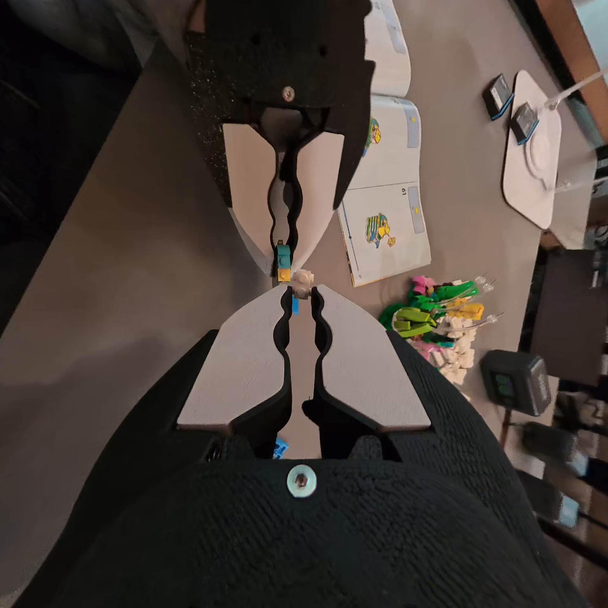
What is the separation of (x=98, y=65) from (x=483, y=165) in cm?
48.4

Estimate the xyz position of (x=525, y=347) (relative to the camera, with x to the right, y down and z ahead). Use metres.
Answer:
(0.423, 0.084, 0.488)

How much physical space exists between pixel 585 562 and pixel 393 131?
4191 millimetres

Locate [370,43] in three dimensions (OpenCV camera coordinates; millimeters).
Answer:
(69, -269, 263)

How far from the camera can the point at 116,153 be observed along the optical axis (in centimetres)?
17.2

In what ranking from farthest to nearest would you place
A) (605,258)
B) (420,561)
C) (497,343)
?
(605,258) > (497,343) > (420,561)

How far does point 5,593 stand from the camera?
0.149 meters

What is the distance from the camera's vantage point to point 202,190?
19.8 centimetres

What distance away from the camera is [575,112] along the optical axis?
0.517 meters

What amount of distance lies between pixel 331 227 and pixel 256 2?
162mm

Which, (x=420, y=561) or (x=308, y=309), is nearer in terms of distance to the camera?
(x=420, y=561)

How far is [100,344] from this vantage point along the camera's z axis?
0.555ft

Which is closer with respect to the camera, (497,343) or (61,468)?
(61,468)

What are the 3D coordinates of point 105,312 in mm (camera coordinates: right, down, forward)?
(-132, 5, 170)

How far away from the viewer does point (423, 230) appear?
31.5cm

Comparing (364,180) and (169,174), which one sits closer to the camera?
(169,174)

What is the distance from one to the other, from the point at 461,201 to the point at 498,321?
0.640ft

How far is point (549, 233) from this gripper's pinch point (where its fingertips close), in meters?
0.585

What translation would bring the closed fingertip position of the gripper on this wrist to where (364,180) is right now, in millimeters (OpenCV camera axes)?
(64, -121, 124)

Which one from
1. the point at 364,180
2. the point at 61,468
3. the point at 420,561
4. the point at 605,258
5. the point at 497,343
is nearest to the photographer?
the point at 420,561

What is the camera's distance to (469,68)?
1.157 ft

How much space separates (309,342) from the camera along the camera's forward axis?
24.3 cm

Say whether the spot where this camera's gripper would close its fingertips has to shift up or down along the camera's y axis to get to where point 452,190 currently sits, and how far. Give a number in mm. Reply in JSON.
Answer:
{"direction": "up", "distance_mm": 142}

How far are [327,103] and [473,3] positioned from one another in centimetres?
44.8

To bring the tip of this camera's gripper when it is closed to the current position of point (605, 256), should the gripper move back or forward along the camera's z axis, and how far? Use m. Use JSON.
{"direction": "forward", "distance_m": 0.326}

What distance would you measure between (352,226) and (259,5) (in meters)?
0.179

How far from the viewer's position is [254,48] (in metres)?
0.112
